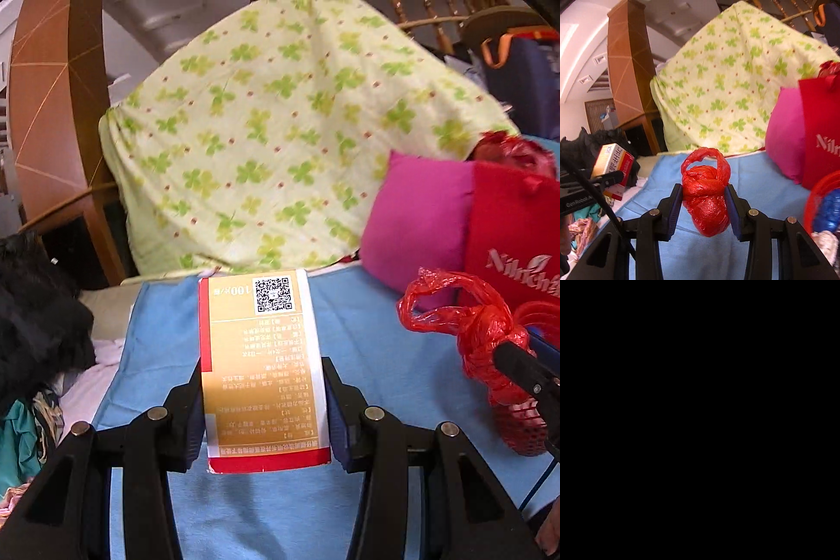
Weighing the clover-print quilt at pixel (285, 150) against the blue blanket at pixel (371, 326) for camera distance, the nearer is the blue blanket.
Measured from the camera, the surface at (311, 195) is 969 millimeters away.
Out of the surface at (140, 278) and the surface at (225, 460), the one further from the camera is the surface at (140, 278).
